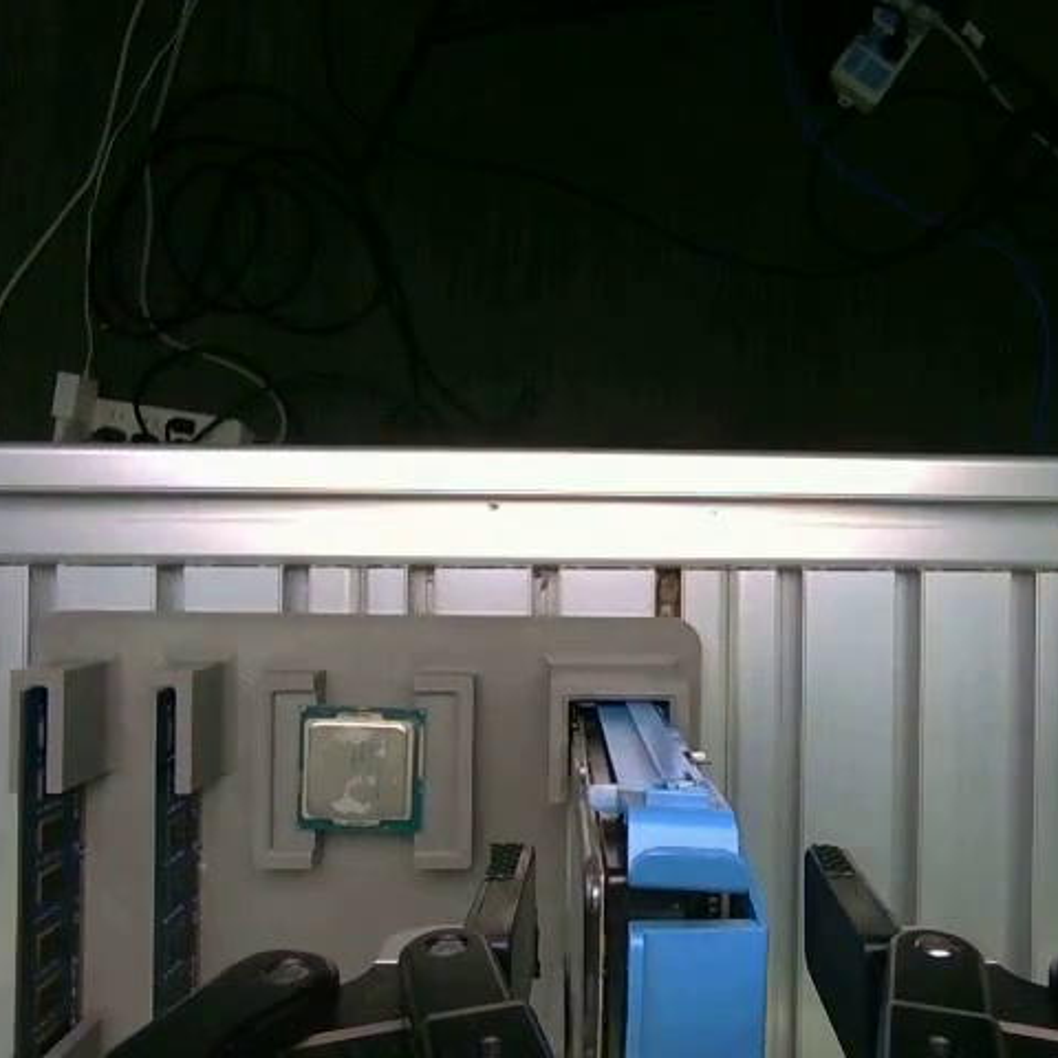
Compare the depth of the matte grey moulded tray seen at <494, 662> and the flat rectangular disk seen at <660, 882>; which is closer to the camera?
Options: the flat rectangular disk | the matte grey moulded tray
the flat rectangular disk
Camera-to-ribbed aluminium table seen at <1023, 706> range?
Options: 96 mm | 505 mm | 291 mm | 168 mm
291 mm
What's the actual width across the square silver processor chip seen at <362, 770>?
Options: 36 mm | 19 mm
36 mm
